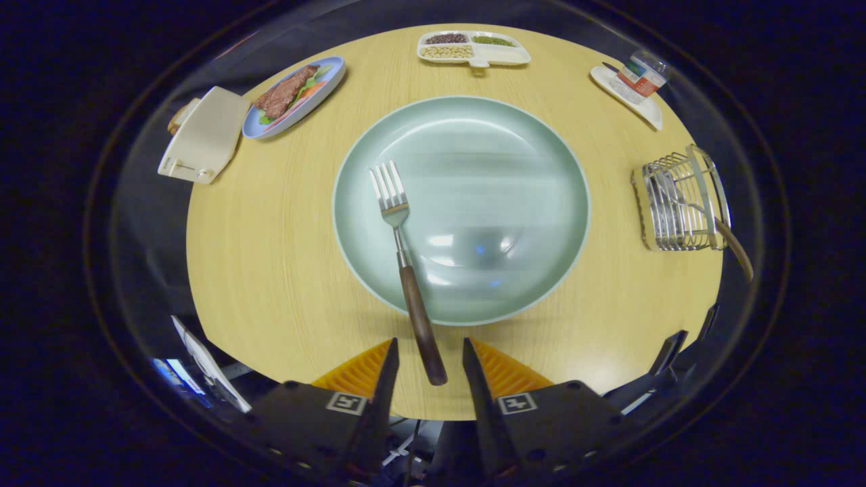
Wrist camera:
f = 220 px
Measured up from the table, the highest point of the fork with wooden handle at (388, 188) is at 4 cm.
